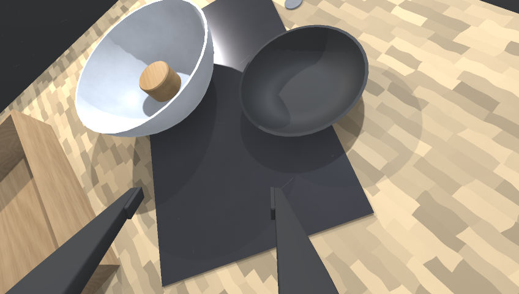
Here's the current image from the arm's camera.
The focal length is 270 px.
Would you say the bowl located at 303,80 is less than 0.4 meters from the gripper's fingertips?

yes

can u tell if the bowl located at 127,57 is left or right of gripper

left

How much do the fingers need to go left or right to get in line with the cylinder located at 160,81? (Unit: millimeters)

101 millimeters to the left

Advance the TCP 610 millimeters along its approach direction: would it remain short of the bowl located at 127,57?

no

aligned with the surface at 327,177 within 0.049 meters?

no

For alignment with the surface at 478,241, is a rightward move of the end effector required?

yes

